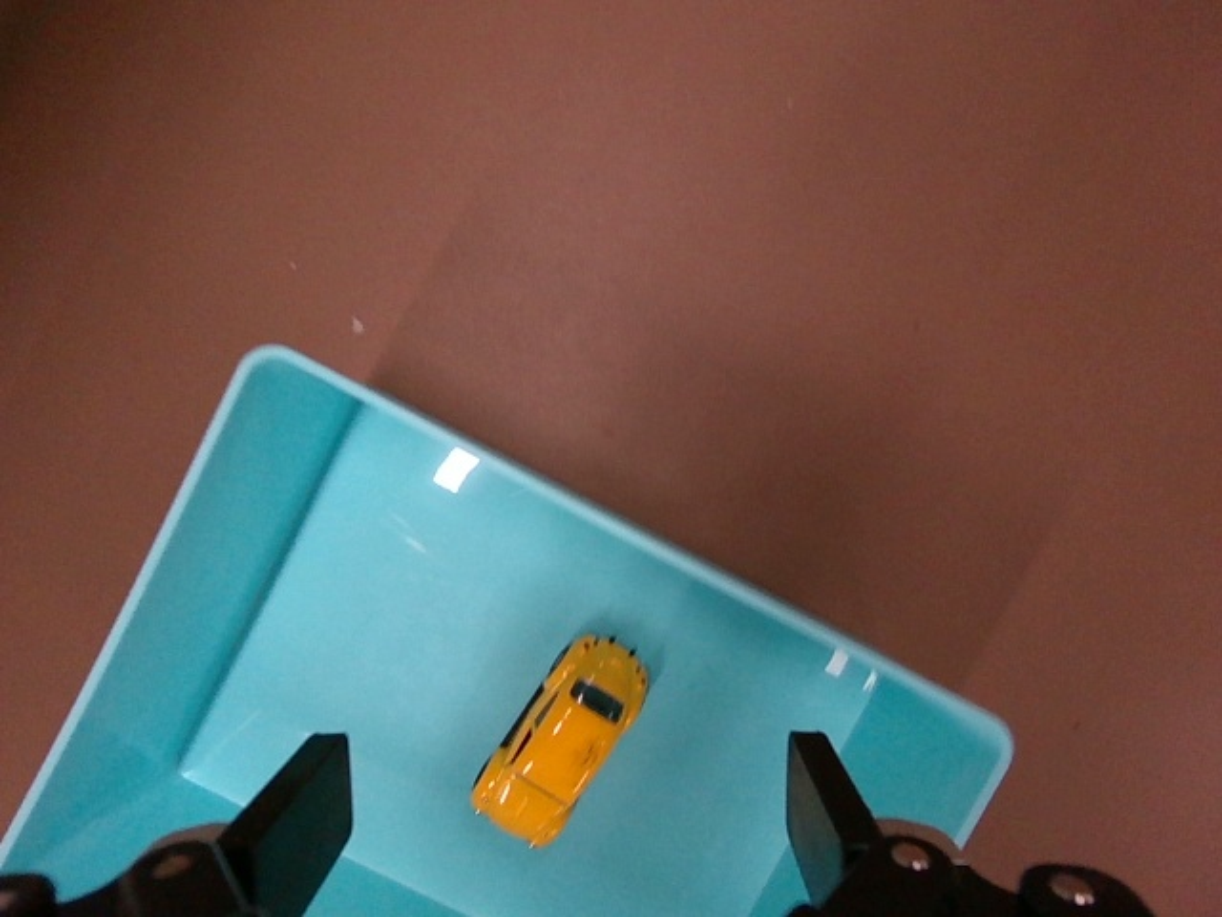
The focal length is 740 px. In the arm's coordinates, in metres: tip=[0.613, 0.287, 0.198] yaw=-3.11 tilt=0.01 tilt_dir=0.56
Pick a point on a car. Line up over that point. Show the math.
Car: pixel (564, 738)
Where the gripper would land: (600, 560)
Error right in the picture ≈ -0.016 m
Error up in the picture ≈ -0.068 m
Picture right, in the arm's axes = (cos(yaw), sin(yaw)) = (cos(-3.11), sin(-3.11)) = (-1.000, -0.032)
Picture up, in the arm's axes = (-sin(yaw), cos(yaw)) = (0.032, -1.000)
Move = error right · picture right + error up · picture up = -0.016 · (-1.000, -0.032) + (-0.068) · (0.032, -1.000) = (0.014, 0.069) m
New position = tip + move = (0.613, 0.287) + (0.014, 0.069) = (0.627, 0.356) m
Distance to move = √(0.014² + 0.069²) = 0.070 m
Lined up already (within 0.02 m)? 0.070 ≥ 0.02, so no
